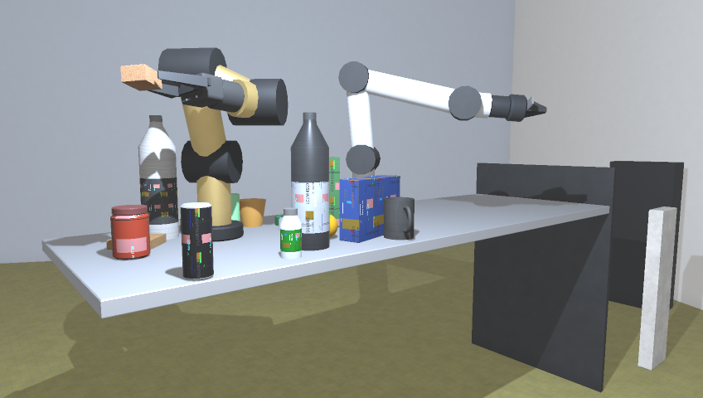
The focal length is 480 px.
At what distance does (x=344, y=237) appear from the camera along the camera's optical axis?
3.918 feet

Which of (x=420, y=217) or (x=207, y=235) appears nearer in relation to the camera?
(x=207, y=235)

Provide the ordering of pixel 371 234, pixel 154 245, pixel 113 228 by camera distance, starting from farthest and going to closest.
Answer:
pixel 371 234 → pixel 154 245 → pixel 113 228

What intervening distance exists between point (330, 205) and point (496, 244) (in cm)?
121.1

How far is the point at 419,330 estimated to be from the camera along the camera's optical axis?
8.656 ft

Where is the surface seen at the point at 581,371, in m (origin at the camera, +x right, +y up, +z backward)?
(0.975, -0.729, -2.033)

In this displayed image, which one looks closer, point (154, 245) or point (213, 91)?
point (213, 91)

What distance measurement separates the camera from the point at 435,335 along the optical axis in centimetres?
257.0

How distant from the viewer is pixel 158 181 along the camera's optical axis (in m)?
1.186

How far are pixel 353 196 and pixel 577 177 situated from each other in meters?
1.245

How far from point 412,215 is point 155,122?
68.5cm

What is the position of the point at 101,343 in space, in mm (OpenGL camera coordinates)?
(-1279, -741, -2456)

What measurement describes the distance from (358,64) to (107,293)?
0.974 m

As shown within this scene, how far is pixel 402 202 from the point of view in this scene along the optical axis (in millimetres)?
1201

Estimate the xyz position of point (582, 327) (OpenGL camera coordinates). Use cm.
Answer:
(97.1, -53.9, -201.7)

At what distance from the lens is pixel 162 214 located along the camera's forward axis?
1197 mm

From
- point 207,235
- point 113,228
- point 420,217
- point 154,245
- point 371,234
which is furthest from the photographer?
point 420,217

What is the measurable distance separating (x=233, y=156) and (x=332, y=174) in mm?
301

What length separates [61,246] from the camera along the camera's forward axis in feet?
3.695

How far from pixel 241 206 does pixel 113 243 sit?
435 millimetres

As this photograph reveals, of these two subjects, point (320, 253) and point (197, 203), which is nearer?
point (197, 203)

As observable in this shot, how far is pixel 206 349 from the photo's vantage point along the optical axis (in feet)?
7.836

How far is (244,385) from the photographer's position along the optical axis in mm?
2034
